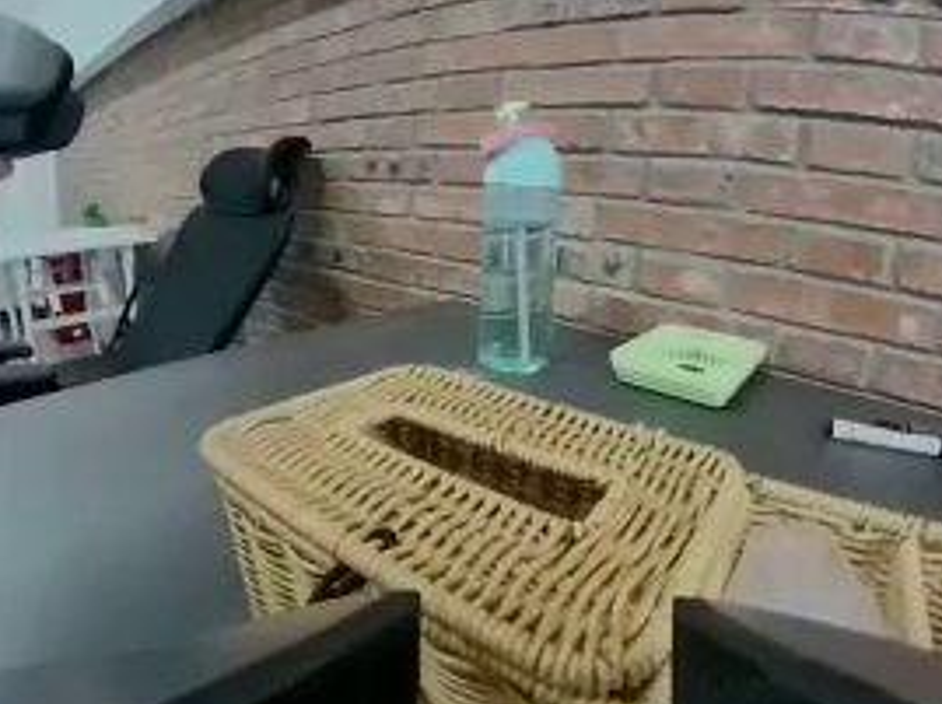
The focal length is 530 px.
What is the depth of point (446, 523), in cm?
15.4
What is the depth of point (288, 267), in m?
1.144
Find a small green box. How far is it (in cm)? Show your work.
Pixel: (684, 362)
Edges: (615, 350), (746, 375)
Apparent span = √((746 - 615)² + (375 - 350)²) = 133 px
Actual span ≈ 13.5 cm
Distance = focal length · actual span / apparent span = 530 · 13.5 / 133 = 53.8 cm
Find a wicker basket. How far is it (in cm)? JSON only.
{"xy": [544, 530], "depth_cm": 15.7}
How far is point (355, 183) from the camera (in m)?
0.956
